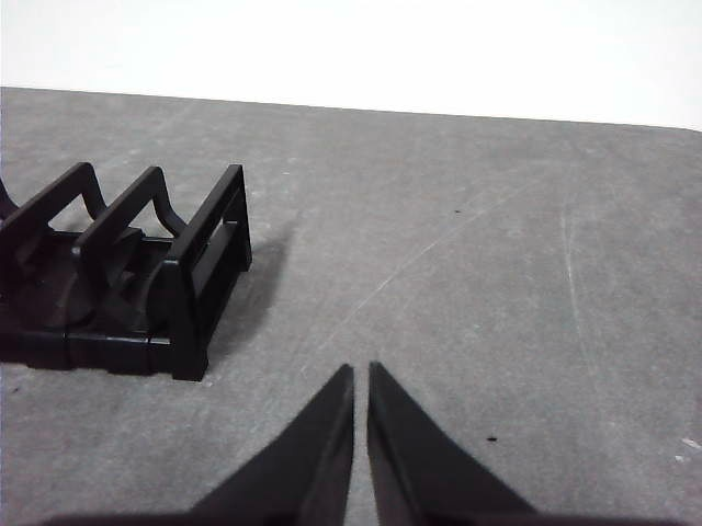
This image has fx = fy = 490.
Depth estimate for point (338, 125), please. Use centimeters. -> 64.9 centimeters
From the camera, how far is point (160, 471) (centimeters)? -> 23.0 centimeters
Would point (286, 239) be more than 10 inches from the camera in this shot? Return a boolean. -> true
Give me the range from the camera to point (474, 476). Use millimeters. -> 73 millimeters
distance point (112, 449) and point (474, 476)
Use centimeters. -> 22.1 centimeters
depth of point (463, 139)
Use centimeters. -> 62.4 centimeters
